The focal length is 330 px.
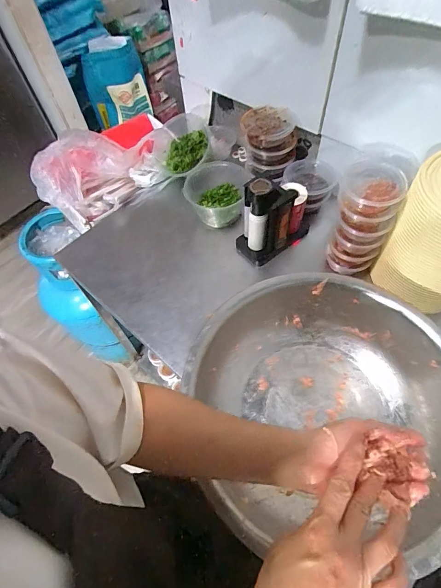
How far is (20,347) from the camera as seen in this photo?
0.779ft

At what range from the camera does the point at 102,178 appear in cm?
84.8

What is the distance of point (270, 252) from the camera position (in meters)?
0.66

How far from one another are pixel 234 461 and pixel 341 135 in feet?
1.99

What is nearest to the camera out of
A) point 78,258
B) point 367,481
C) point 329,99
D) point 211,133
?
point 367,481

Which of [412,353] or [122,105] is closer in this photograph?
[412,353]

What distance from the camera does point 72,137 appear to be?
76.3 centimetres

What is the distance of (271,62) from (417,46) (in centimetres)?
28.7

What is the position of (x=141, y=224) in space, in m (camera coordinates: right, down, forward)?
(-0.185, -0.162, 0.782)

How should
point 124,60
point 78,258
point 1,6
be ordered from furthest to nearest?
point 124,60 → point 1,6 → point 78,258

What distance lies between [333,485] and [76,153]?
85.1cm

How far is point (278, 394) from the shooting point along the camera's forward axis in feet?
1.77

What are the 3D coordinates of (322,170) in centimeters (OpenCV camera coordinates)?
(21.7, -26.5, 71.2)

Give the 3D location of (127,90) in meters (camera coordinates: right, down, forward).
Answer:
(-0.410, -0.897, 1.473)

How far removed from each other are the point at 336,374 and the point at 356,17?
535 millimetres

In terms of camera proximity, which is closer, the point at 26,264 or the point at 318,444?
the point at 318,444

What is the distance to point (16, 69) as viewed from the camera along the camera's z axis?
1.33 meters

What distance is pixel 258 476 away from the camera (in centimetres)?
31.9

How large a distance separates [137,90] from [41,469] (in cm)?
166.6

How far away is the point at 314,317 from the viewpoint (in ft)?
1.85

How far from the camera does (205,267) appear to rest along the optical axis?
2.298 feet

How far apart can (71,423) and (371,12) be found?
61.1 cm

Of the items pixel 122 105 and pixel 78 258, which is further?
pixel 122 105
